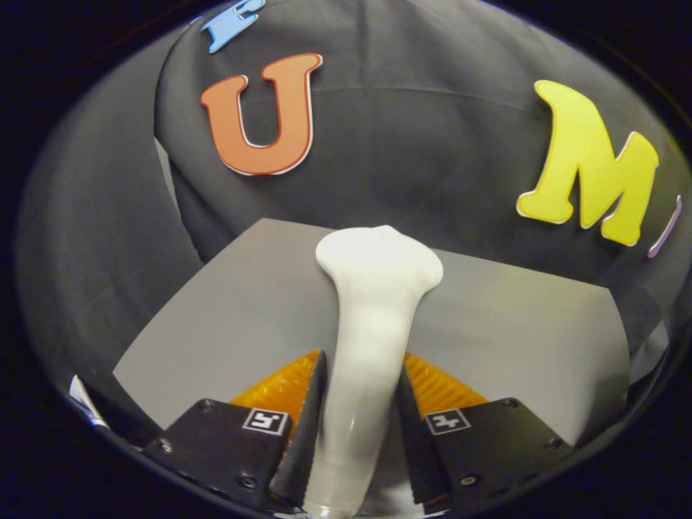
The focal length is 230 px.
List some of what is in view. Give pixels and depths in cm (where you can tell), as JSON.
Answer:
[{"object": "white garment steamer", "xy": [370, 310], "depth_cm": 12.8}, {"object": "small white scrap", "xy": [83, 404]}]

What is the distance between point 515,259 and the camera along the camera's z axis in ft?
1.284

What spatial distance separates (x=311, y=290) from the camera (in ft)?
0.522

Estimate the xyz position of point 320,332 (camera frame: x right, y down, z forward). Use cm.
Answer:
(-1.6, 5.0, 13.2)

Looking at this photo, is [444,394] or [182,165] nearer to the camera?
[444,394]

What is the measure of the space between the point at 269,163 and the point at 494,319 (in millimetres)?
470

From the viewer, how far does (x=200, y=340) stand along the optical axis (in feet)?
0.405

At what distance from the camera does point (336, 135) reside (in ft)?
1.136

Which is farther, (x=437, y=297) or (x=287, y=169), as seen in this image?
(x=287, y=169)

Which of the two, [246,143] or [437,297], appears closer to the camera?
[437,297]

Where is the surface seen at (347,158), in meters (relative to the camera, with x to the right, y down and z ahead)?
(0.000, -0.203, 0.374)

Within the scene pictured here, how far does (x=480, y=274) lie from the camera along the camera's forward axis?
157mm

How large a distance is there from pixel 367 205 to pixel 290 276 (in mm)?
301

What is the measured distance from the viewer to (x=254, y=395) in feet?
0.238

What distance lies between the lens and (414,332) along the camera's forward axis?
0.127 m

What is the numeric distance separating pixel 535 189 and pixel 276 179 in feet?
1.631

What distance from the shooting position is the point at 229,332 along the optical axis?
131 mm

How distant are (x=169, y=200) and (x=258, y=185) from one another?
290mm
